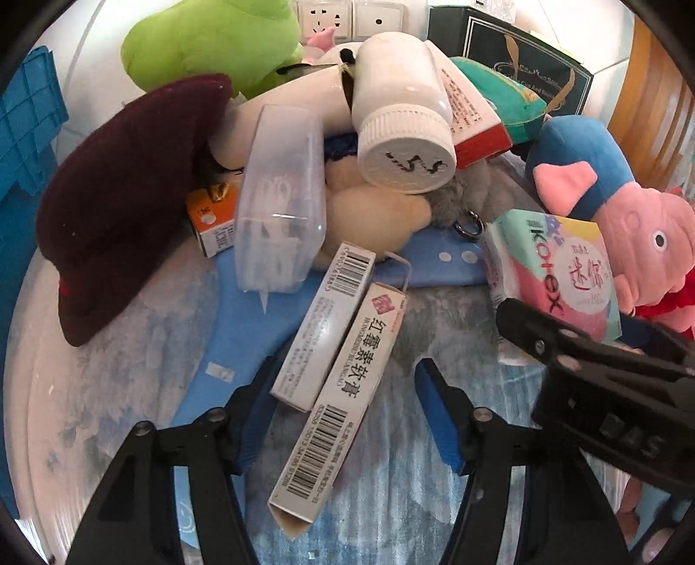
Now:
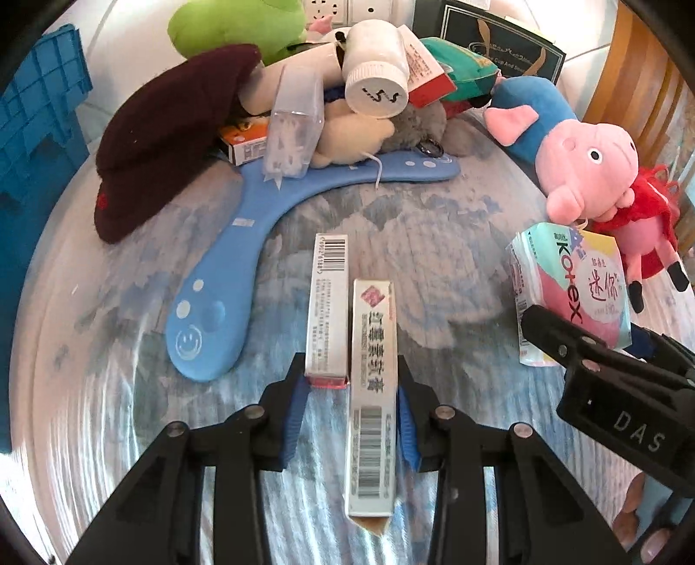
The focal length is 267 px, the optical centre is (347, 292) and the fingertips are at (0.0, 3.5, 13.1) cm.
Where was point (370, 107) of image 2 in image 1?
[397, 179]
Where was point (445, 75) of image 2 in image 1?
[501, 125]
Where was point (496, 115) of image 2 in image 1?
[550, 175]
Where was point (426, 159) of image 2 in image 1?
[465, 248]
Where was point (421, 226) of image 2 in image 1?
[459, 362]
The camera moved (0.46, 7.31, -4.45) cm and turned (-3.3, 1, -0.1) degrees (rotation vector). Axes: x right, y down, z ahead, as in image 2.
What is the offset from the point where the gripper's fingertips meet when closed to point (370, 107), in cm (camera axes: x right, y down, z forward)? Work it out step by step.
Same point in image 1: (397, 179)
Lens distortion: too large to triangulate
Depth by eye ≈ 15.7 cm
Right of the camera ≈ 1.7 cm
Down from the camera ≈ -13.3 cm
From the fingertips = (right, down, depth) − fingertips = (1.7, -13.3, 15.7) − (0.0, 3.5, 13.1) = (1.7, -16.8, 2.6) cm
Between the fingers? no
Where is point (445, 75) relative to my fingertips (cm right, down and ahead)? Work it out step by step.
Same point in image 1: (501, 125)
Lens distortion: significant, but it mostly cancels in the depth
Corrected for the turn = (501, 125) rotated by (3.3, -1, 0.1) degrees = (501, 105)
Shift in x = 501 − 445 = 56 px
Pixels from centre = 501 − 347 = 154 px
Depth = (focal length × move right − pixels from centre × move ahead) / shift = (267 × 0.46 − 154 × (-4.45)) / 56 = (122.82 − (-685.3)) / 56 = 808.12 / 56 = 14.4 cm
Right of the camera ≈ 7.6 cm
Down from the camera ≈ -16.8 cm
From the fingertips = (right, down, depth) − fingertips = (7.6, -16.8, 14.4) − (0.0, 3.5, 13.1) = (7.6, -20.3, 1.3) cm
Between the fingers? no
